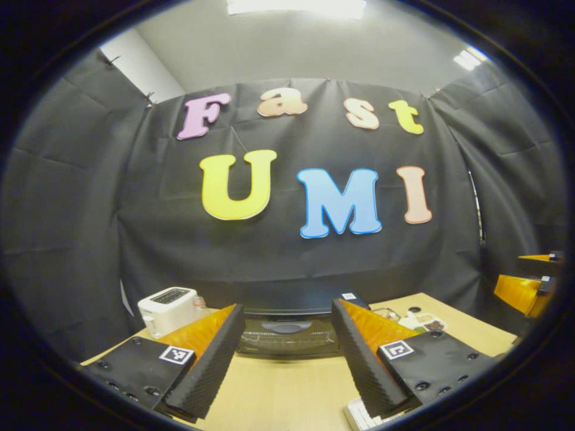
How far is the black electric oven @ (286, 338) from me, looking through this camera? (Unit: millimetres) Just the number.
392

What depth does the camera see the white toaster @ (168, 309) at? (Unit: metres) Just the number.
0.420

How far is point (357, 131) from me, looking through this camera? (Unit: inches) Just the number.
33.8

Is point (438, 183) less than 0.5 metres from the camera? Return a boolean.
false

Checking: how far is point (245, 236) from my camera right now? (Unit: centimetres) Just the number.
78.7

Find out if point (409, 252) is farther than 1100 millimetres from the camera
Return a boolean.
false

